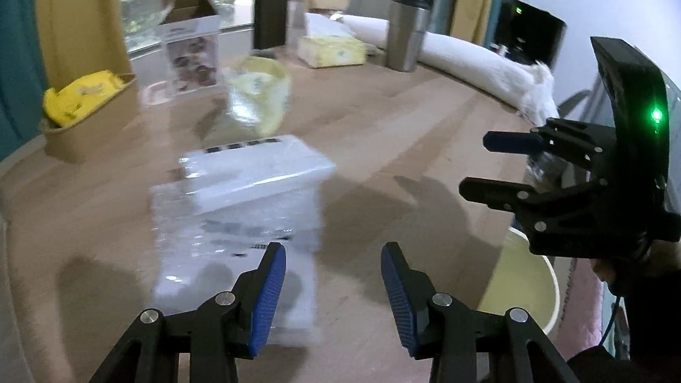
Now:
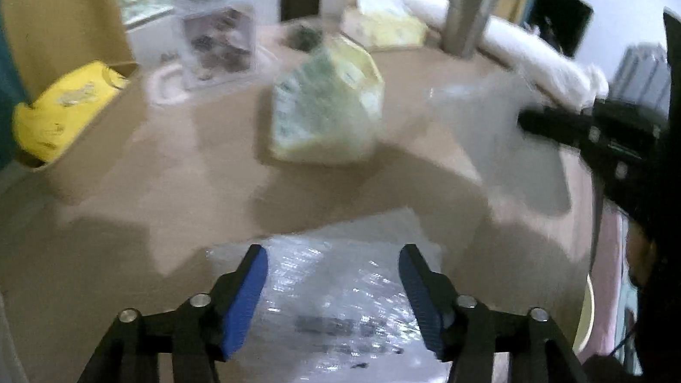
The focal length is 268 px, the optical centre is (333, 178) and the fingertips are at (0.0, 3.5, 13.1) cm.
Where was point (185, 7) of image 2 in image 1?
[168, 34]
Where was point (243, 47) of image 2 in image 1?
[209, 65]
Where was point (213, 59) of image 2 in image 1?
[188, 74]
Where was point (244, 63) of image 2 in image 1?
[211, 78]
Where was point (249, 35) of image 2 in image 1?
[214, 56]
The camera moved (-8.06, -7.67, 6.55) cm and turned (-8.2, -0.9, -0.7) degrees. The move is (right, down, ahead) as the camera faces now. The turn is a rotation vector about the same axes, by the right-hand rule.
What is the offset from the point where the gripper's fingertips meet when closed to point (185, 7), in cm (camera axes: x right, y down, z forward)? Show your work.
Match in image 1: (168, 34)
Lens distortion: too large to triangulate
Depth by eye ~ 18.6 cm
Right of the camera ~ -14.1 cm
Down from the camera ~ -16.3 cm
From the fingertips = (right, down, depth) - fingertips = (-14.1, -16.3, 18.6) - (0.0, 3.5, 13.1) = (-14.1, -19.8, 5.5) cm
Would closing now pinch that exact spot? no
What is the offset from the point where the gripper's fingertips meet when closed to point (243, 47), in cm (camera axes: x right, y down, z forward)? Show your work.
Match in image 1: (209, 65)
Lens distortion: too large to triangulate
Depth by eye ~ 26.3 cm
Right of the camera ~ -10.1 cm
Down from the camera ~ -14.8 cm
From the fingertips = (right, down, depth) - fingertips = (-10.1, -14.8, 26.3) - (0.0, 3.5, 13.1) = (-10.1, -18.3, 13.2) cm
Would closing now pinch that exact spot? no
